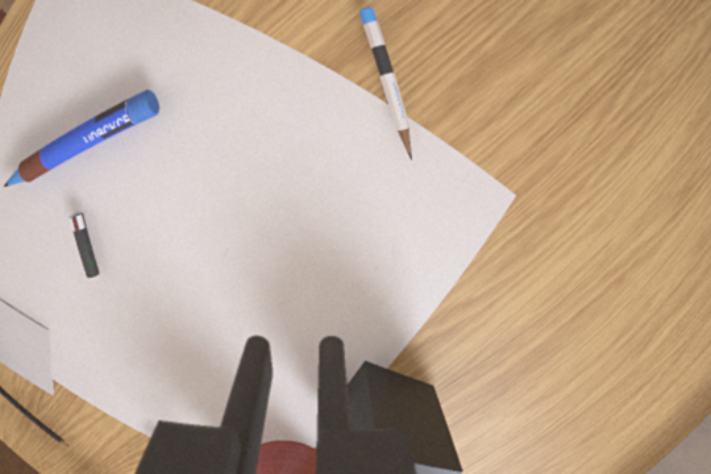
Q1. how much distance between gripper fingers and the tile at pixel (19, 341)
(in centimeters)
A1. Around 31.0 centimeters to the tile at pixel (19, 341).

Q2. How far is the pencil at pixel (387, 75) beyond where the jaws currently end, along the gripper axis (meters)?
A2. 0.101 meters along the approach axis.

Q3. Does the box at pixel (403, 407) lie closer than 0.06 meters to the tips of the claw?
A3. no

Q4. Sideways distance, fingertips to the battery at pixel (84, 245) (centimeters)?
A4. My estimate is 15.0 centimeters left.

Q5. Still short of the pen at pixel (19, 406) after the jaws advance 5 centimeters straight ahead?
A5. yes

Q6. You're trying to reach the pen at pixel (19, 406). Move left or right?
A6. Confirmed: left.

